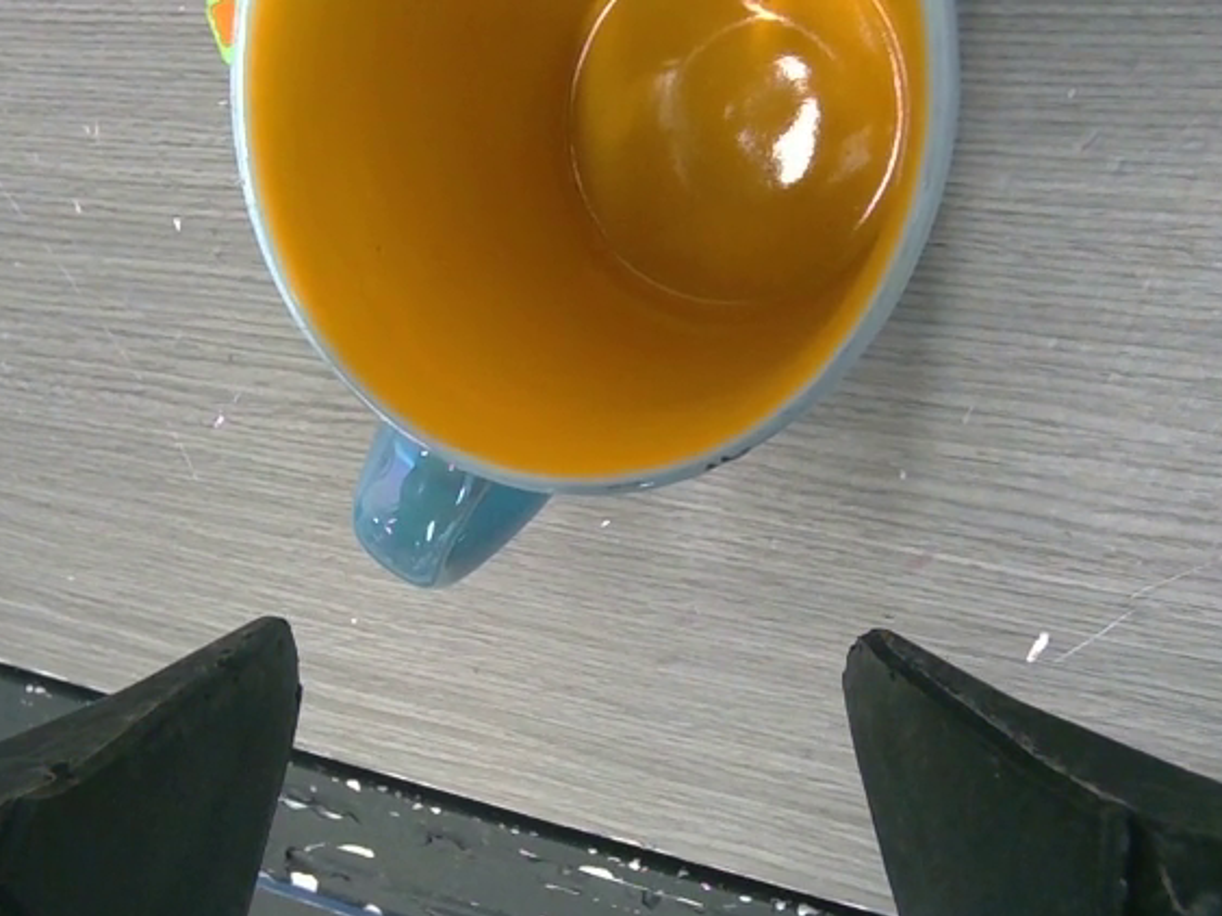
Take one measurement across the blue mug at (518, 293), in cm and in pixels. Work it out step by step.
Physical size ≈ 7.6 cm
Endpoints: (278, 293), (899, 293)
Size in the image = 899 - 278 = 621 px
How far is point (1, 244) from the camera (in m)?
0.283
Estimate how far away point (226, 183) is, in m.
0.250
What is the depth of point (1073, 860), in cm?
8.2
